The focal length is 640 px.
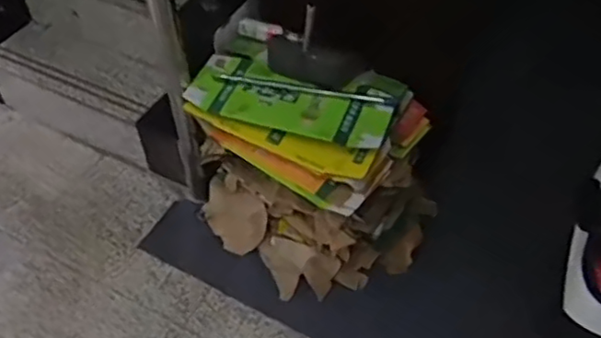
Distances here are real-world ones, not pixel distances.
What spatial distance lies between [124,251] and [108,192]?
0.241m

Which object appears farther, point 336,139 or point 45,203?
point 45,203

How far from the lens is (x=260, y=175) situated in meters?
1.824

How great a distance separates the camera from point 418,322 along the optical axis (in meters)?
1.826

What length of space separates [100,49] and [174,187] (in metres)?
0.537

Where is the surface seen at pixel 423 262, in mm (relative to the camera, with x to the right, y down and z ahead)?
(363, 276, 1865)

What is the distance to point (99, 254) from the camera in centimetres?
188.3

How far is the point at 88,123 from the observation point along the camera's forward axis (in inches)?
82.18

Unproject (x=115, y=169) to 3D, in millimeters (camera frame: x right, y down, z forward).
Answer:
(-605, 0, 2098)

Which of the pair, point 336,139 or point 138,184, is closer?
point 336,139

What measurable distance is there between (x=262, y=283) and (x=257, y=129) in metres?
0.474

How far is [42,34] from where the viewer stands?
2.178 m

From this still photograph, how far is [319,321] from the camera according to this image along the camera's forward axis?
69.61 inches

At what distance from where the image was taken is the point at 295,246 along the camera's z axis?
1.812 m

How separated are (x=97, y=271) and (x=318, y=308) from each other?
25.40 inches

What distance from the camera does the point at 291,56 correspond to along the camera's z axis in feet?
5.516

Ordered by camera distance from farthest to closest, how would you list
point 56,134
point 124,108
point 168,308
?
point 56,134
point 124,108
point 168,308

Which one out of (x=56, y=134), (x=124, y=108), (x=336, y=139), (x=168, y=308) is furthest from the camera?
(x=56, y=134)

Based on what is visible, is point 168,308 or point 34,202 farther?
point 34,202

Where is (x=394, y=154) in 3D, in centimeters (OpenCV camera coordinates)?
(24.8, -3.9, 168.0)

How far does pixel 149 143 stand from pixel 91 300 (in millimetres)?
499

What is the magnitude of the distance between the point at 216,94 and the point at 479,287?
0.944 metres

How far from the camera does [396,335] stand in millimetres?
1787
